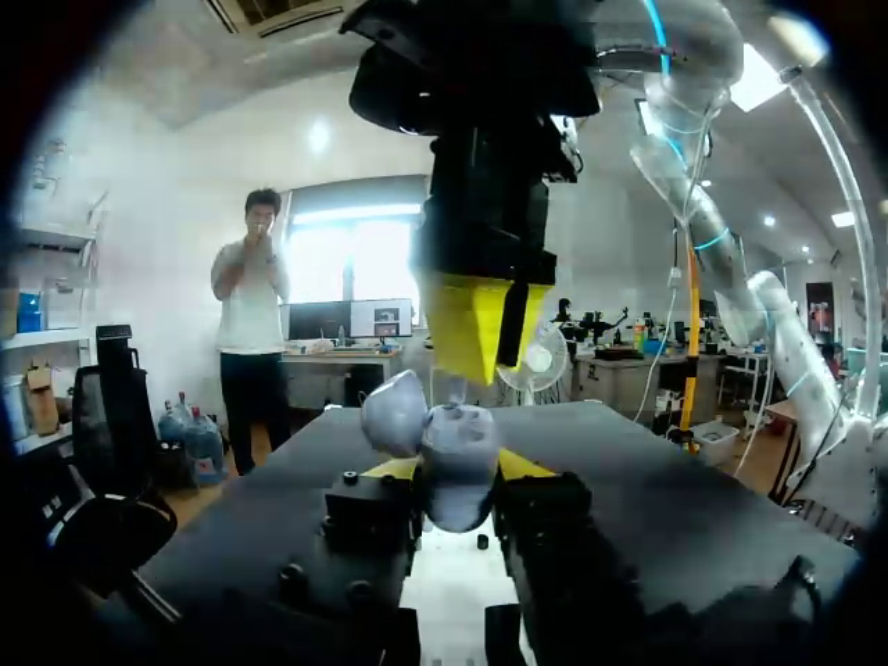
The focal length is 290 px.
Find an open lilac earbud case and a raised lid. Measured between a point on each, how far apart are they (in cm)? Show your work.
Open lilac earbud case: pixel (461, 455), depth ≈ 8.4 cm
Raised lid: pixel (396, 411), depth ≈ 8.8 cm
Difference in the image plane ≈ 2.4 cm
Depth difference = 8.8 − 8.4 = 0.4 cm
Distance = √(difference in the image plane² + depth difference²) = √(2.4² + 0.4²) = 2.4 cm
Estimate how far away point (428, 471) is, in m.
0.089
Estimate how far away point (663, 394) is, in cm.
144.1
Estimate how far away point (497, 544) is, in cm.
21.7
